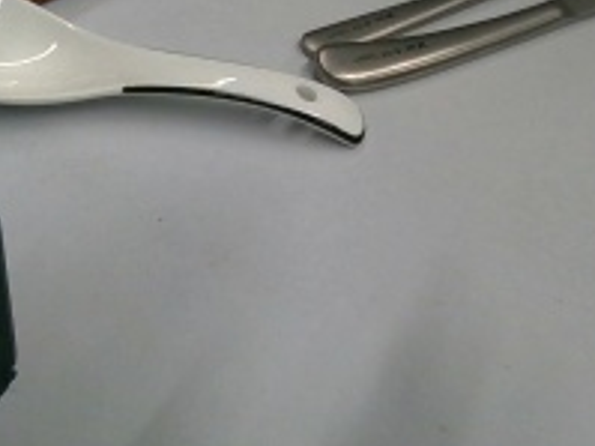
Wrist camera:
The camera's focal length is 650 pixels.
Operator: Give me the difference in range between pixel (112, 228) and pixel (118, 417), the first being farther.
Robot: 2.6 cm
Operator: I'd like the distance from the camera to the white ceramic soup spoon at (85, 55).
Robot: 17.7 cm
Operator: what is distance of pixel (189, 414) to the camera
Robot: 13.5 cm
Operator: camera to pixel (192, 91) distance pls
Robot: 17.7 cm
